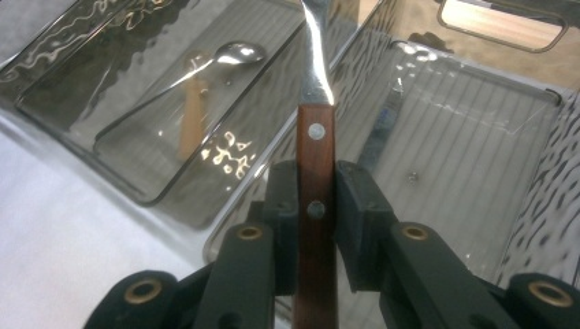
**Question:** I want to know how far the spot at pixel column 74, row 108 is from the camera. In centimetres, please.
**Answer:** 25.3 cm

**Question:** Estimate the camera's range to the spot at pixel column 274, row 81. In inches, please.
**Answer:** 8.5 in

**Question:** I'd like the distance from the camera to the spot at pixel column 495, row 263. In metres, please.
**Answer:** 0.200 m

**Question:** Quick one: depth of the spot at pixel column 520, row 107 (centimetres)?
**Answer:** 24.7 cm

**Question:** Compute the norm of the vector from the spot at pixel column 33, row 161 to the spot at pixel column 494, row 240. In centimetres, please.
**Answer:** 40.7 cm

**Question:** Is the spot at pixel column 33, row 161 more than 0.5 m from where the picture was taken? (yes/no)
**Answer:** no

